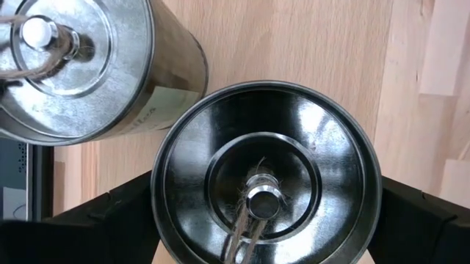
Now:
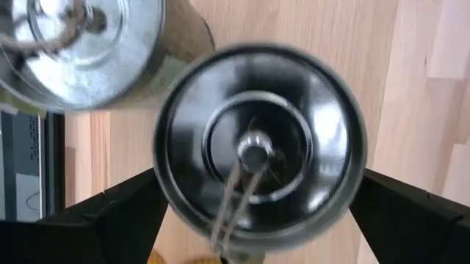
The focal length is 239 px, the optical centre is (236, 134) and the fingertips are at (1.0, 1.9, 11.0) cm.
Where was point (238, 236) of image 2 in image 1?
out of view
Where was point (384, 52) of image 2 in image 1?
[377, 73]
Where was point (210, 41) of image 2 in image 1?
[203, 63]
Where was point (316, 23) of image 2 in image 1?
[310, 43]
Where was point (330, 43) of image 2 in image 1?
[323, 63]
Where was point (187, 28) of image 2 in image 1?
[179, 54]
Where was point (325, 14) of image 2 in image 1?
[319, 34]
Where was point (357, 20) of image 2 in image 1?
[350, 41]
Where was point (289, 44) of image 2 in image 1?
[283, 64]
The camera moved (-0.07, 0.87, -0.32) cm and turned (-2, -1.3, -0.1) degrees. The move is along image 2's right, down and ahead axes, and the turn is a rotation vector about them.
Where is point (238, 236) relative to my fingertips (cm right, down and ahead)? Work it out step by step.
Same point in image 1: out of view, so can't triangulate
Estimated depth ≈ 8.5 cm
Right of the camera = (x − centre x) × depth ÷ focal length = (238 − 236) × 8.5 ÷ 239 = 0.1 cm
Down from the camera = (y − centre y) × depth ÷ focal length = (236 − 134) × 8.5 ÷ 239 = 3.6 cm
Offset = (right, down, depth) − fingertips = (0.1, 3.6, 8.5) − (1.0, 1.9, 11.0) = (-0.9, 1.7, -2.5) cm
Between the fingers? maybe
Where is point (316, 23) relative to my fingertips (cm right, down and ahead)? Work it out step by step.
Same point in image 1: (310, 43)
Lens distortion: small, but the parallax is too slight for a reliable depth
Estimated depth ≈ 15.8 cm
Right of the camera = (x − centre x) × depth ÷ focal length = (316 − 236) × 15.8 ÷ 239 = 5.3 cm
Down from the camera = (y − centre y) × depth ÷ focal length = (23 − 134) × 15.8 ÷ 239 = -7.3 cm
Offset = (right, down, depth) − fingertips = (5.3, -7.3, 15.8) − (1.0, 1.9, 11.0) = (4.3, -9.2, 4.8) cm
Between the fingers? no
